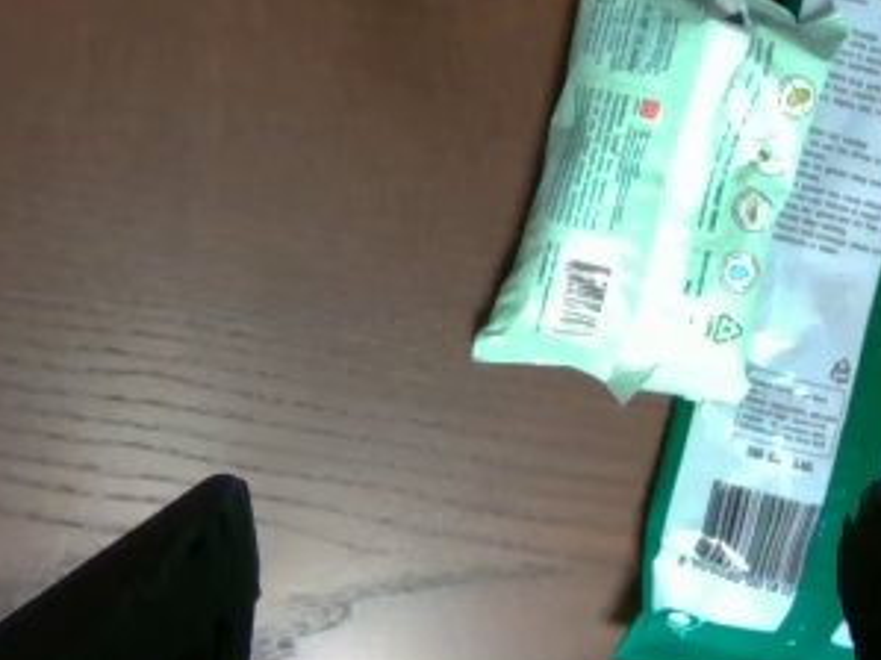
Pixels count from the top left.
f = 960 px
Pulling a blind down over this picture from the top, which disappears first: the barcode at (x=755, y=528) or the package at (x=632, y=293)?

the package

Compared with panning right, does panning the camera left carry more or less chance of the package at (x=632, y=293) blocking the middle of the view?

less

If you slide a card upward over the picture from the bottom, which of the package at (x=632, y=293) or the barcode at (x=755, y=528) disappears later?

the package

